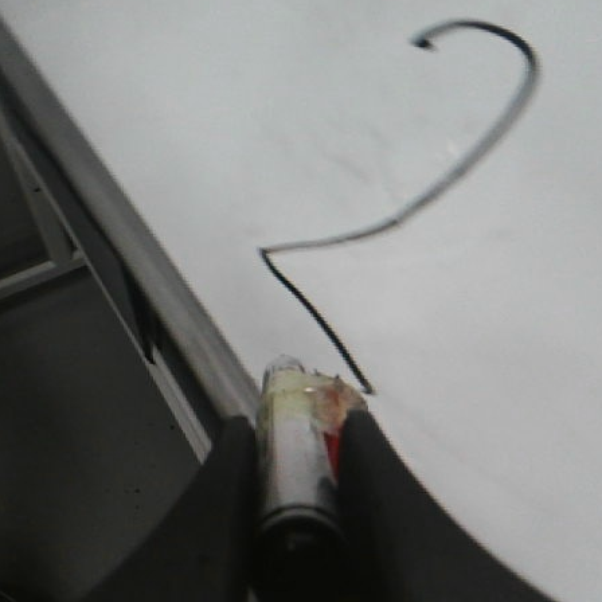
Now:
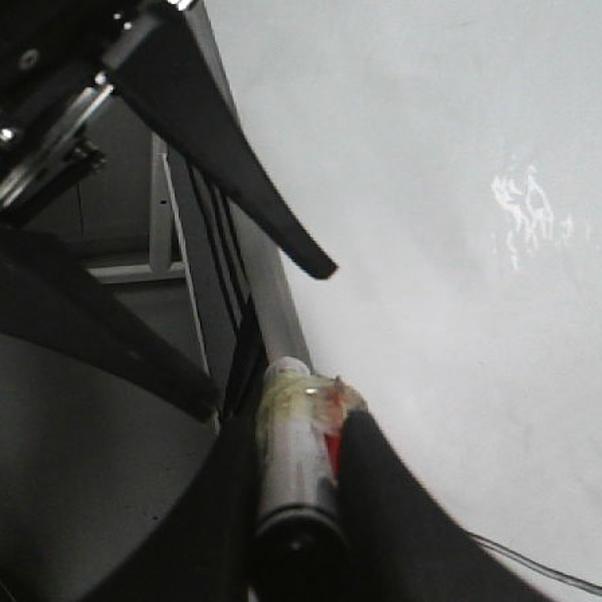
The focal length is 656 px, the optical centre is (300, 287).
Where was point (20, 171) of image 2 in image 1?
out of view
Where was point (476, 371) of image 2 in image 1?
[245, 122]
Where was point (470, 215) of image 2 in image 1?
out of view
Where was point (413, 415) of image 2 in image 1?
[210, 183]
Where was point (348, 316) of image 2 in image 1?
[140, 129]
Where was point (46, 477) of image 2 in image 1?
[14, 485]
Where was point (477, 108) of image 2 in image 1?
out of view
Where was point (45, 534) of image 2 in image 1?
[30, 535]
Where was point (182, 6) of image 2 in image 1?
out of view
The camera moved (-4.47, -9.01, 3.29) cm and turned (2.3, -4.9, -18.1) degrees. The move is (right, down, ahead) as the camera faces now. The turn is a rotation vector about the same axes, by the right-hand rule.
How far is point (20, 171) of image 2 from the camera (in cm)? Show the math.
In image 1: out of view, so can't triangulate
Depth by eye: about 16.1 cm
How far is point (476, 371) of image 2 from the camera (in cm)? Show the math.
In image 1: (245, 122)
Lens distortion: small
Without the rotation = (245, 122) rotated by (-2.3, 4.9, 18.1) degrees = (350, 149)
Disparity in y = 149 - 371 = -222 px
Pixels from centre = 149 - 287 = -138 px
Depth = (focal length * move down - pixels from centre * move ahead) / disparity = (656 * (-9.01) - (-138) * 3.29) / (-222) = (-5910.56 - (-454.02)) / (-222) = -5456.54 / (-222) = 24.6 cm
